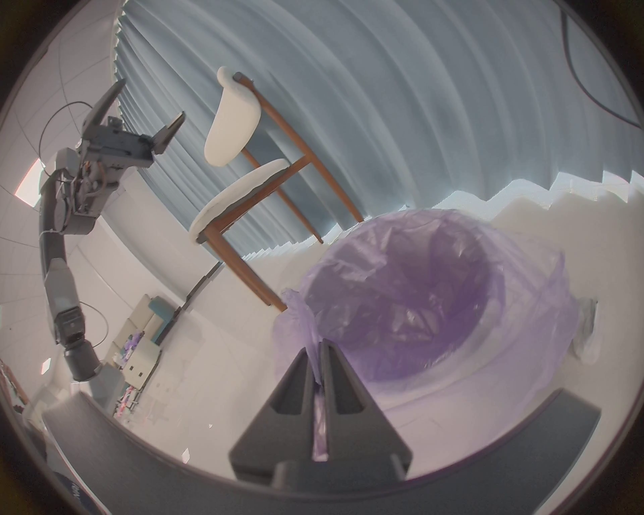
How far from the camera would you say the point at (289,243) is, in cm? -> Estimated at 114.5 centimetres.
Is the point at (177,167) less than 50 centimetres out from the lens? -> no
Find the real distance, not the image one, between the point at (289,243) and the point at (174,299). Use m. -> I get 3.012 metres.
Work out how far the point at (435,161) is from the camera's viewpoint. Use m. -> I'd estimate 0.420 metres.
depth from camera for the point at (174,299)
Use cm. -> Its depth is about 257.1 centimetres.
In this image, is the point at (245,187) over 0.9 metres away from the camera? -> no
